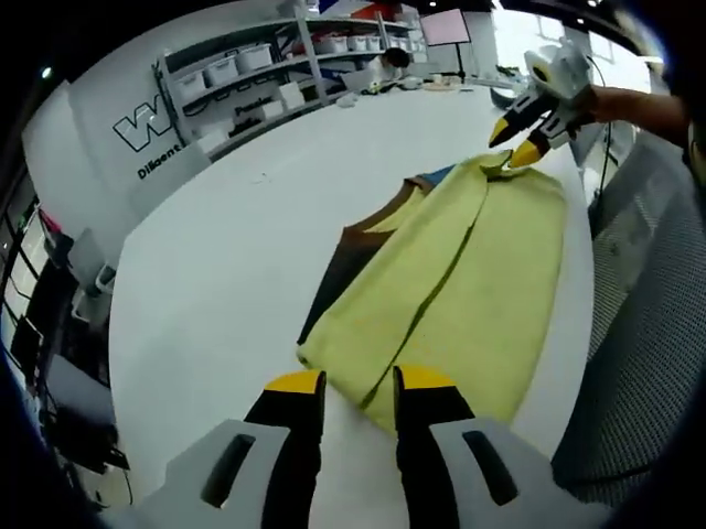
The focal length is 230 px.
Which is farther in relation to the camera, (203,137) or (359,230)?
(203,137)

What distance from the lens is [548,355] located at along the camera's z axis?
11.9 cm

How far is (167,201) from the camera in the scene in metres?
0.677

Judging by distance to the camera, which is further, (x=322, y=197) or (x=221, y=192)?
(x=221, y=192)

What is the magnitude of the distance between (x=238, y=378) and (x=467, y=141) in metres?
0.518

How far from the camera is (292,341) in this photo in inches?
7.01

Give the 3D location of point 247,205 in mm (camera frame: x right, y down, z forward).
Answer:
(-197, -104, 375)

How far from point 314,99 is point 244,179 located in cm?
253.2

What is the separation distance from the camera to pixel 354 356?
152mm

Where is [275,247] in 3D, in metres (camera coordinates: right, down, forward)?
(-0.100, -0.020, 0.269)

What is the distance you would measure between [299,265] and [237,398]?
14.5 centimetres

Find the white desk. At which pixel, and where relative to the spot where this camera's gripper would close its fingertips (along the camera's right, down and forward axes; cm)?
(221, 276), offset (-16.8, -3.5, 13.2)

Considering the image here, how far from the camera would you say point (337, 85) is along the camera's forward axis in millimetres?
2770

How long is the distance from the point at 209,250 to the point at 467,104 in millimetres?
960

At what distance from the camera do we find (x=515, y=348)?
12.9 centimetres

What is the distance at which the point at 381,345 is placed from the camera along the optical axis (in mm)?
155

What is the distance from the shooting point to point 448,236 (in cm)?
21.3

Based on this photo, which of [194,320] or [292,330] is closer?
[292,330]
